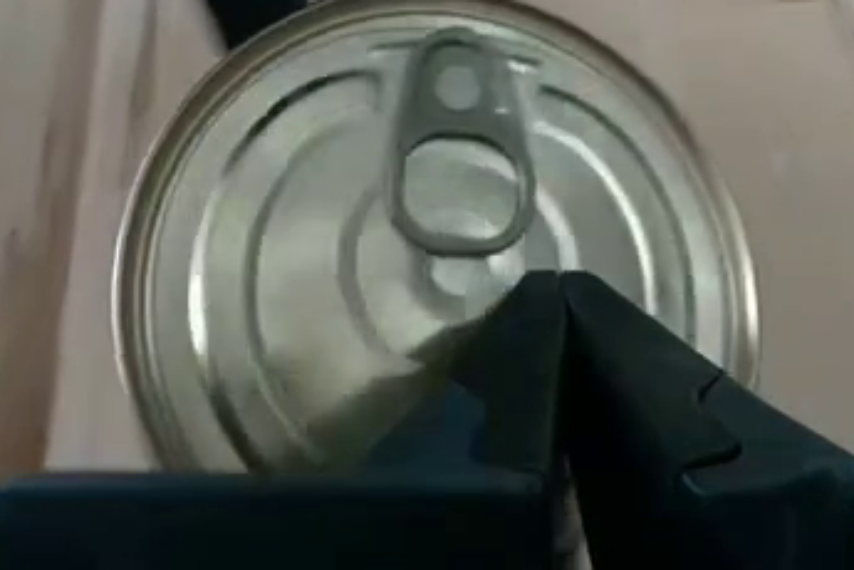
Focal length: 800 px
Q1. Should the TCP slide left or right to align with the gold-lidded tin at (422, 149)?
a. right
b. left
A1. b

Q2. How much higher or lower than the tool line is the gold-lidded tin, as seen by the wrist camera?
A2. up 0.7 in

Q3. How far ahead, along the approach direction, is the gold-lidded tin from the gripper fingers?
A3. 0.6 in

